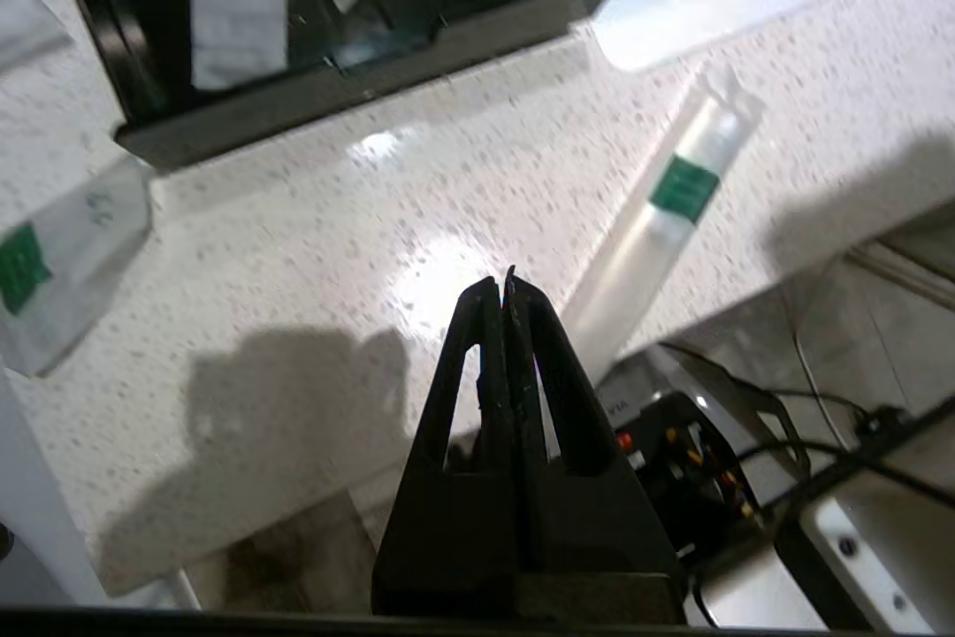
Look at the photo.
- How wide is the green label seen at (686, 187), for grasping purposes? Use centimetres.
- Approx. 2.7 cm.
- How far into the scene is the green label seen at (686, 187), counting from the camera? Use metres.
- Approx. 0.293 m.
